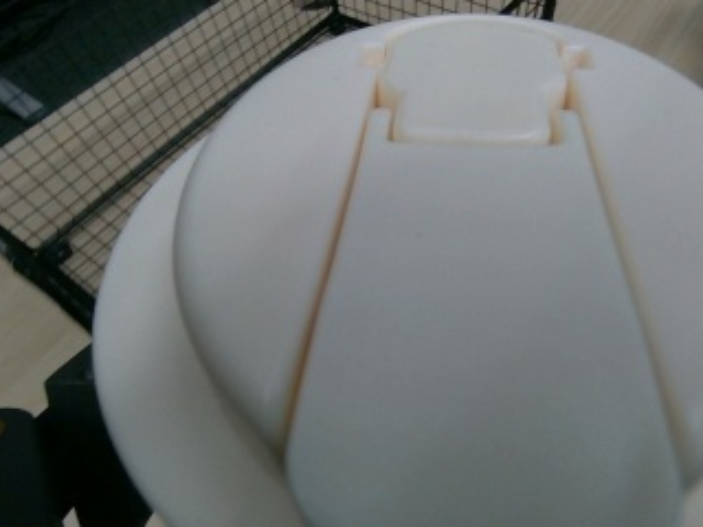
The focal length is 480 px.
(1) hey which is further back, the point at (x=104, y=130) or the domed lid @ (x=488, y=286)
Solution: point at (x=104, y=130)
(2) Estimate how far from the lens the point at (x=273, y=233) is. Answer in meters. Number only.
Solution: 0.064
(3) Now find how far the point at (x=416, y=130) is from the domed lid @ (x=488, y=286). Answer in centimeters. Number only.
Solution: 2.7
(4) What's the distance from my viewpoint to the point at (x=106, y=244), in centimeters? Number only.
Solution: 34.8
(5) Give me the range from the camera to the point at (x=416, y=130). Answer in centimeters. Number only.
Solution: 6.9
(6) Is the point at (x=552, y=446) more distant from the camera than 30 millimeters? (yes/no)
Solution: yes
